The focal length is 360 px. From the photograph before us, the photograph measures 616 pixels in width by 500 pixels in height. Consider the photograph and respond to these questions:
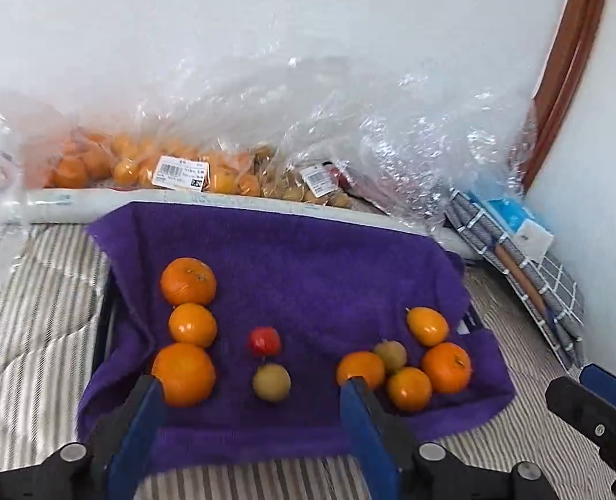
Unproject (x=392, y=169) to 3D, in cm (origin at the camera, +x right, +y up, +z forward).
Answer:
(10.6, 10.0, 42.2)

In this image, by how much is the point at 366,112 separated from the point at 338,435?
1.210 feet

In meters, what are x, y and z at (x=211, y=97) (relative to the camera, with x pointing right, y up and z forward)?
(-0.106, 0.180, 0.376)

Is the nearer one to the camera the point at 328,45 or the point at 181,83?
the point at 181,83

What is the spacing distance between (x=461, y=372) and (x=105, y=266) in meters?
0.305

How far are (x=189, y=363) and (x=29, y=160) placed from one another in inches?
10.11

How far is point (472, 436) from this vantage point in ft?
0.833

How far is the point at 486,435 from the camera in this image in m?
0.258

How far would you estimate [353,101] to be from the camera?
0.417 m

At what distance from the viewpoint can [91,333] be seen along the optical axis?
0.217m

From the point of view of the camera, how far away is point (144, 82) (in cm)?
34.7

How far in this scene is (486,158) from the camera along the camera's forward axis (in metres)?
0.355

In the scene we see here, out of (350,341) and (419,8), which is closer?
(350,341)

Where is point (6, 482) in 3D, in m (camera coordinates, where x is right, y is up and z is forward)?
(-0.067, -0.052, 0.045)

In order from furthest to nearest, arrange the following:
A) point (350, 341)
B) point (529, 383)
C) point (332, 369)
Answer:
1. point (529, 383)
2. point (350, 341)
3. point (332, 369)

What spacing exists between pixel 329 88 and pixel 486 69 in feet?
1.019

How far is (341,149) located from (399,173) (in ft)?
0.250

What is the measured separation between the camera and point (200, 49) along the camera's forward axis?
0.357 metres

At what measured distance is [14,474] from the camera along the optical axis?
0.158 feet

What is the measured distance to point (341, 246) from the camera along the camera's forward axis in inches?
13.96

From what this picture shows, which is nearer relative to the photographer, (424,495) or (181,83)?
(424,495)

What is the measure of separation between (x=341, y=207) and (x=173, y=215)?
0.200 meters

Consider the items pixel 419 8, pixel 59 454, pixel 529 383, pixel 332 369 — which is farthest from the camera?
pixel 419 8
